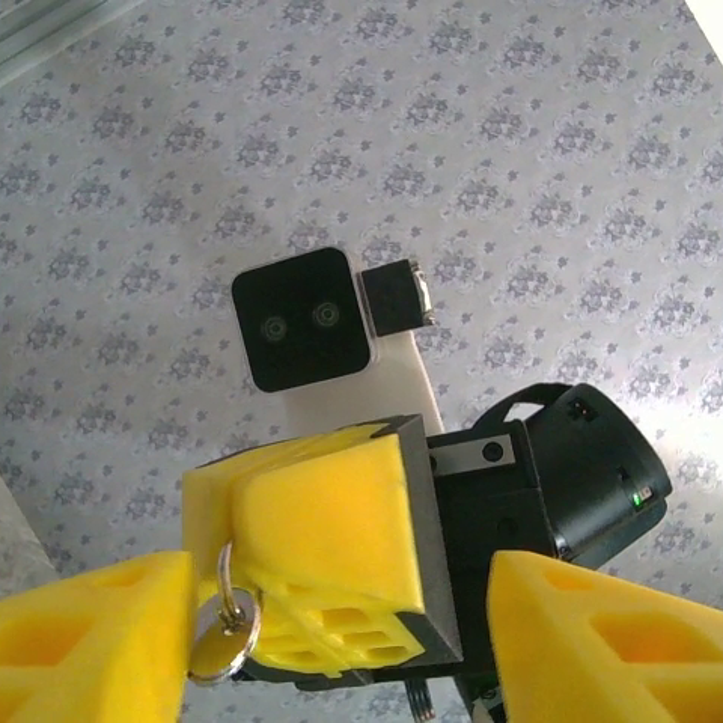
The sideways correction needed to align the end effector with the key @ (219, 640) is 0.019 m to the left.
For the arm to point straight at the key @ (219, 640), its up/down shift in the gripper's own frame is 0.008 m down.
